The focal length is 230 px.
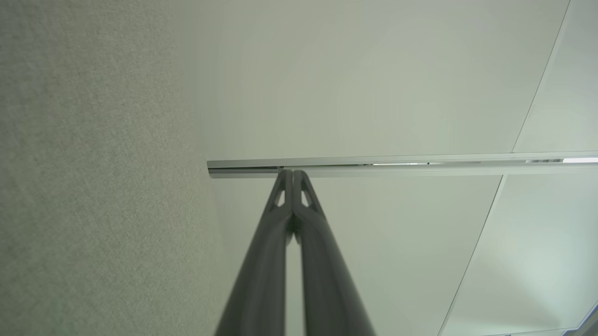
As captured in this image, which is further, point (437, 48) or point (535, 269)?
point (535, 269)

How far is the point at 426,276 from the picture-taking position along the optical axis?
3.096ft

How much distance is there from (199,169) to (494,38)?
780mm

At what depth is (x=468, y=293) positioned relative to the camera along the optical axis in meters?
0.948

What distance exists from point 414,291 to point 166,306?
106.4 cm

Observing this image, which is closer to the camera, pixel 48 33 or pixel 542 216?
pixel 48 33

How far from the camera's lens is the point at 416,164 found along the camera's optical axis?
73.8 centimetres

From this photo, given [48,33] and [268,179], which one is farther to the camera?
[268,179]

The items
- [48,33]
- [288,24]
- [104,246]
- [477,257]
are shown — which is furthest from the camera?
[477,257]

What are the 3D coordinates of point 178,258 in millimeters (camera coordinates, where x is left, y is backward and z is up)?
(151, -284, -124)

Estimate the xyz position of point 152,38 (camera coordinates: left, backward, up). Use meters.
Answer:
(0.170, -0.260, 0.142)

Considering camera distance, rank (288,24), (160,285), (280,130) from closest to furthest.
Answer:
(160,285)
(288,24)
(280,130)

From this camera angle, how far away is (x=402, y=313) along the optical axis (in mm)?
1033

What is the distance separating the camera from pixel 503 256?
33.69 inches

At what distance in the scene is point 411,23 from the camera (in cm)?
58.7

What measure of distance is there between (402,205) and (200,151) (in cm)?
73.1

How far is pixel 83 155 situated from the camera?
0.163m

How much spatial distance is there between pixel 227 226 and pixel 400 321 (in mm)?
921

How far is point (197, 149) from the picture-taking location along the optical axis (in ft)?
1.209

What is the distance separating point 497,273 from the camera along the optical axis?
34.96 inches

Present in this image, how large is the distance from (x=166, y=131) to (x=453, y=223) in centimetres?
95.4

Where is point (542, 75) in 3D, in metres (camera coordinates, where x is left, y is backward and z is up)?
(-0.675, -0.595, 0.234)

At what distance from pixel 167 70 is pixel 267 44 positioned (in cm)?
37.1
